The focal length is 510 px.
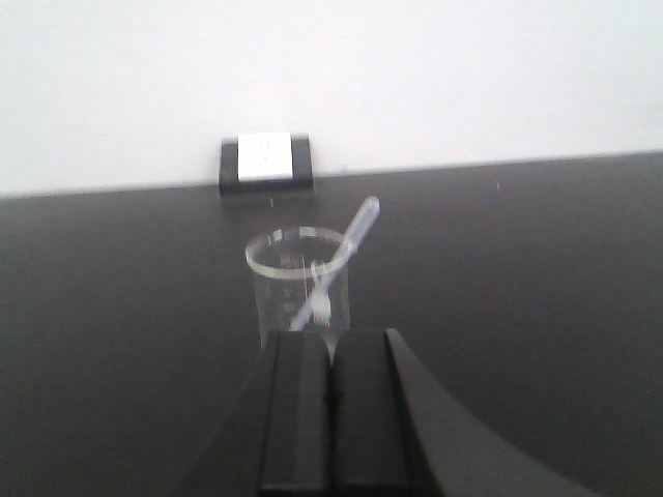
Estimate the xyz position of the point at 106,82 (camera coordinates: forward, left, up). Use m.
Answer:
(0.807, 0.352, 0.236)

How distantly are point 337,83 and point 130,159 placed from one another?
36.7 cm

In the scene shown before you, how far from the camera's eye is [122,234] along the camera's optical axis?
681mm

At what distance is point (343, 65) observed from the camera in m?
0.816

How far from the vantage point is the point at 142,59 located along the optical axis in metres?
0.798

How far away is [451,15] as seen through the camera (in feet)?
2.606

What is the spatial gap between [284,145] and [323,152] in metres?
0.072

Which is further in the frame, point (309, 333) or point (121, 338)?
point (121, 338)

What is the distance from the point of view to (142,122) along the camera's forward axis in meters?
0.834

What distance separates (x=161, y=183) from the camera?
875 mm

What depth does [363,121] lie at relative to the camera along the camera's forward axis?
85.2 centimetres

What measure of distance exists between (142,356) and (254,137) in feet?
1.646

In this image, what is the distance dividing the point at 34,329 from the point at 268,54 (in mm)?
526

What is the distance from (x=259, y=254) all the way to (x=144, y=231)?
0.360 m

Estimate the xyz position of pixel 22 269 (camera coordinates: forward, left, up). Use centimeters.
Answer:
(60.1, 36.0, -4.4)

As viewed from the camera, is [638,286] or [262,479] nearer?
[262,479]

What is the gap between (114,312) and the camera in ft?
1.622

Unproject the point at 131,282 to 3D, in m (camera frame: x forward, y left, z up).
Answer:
(0.552, 0.215, -0.054)

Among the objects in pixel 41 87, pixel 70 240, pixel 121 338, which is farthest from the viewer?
pixel 41 87

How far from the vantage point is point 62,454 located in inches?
13.08

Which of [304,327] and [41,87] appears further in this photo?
[41,87]

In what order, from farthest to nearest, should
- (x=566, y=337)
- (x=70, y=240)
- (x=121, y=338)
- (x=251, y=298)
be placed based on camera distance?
(x=70, y=240) > (x=251, y=298) > (x=121, y=338) > (x=566, y=337)

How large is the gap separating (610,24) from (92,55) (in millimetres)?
807
